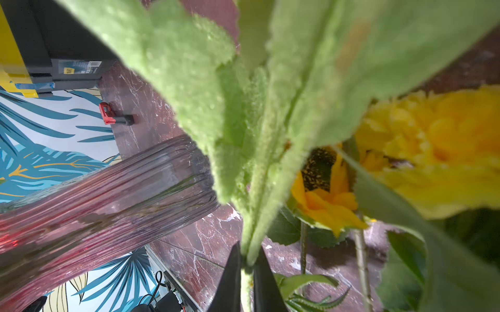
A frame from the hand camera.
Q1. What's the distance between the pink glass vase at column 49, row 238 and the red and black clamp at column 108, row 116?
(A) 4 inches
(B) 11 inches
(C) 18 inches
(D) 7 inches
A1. (C) 18 inches

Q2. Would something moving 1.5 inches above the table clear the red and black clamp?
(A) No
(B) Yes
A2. (B) Yes

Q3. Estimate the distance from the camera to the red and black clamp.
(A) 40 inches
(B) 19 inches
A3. (B) 19 inches

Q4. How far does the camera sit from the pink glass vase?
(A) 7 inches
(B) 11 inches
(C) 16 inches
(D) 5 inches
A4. (D) 5 inches

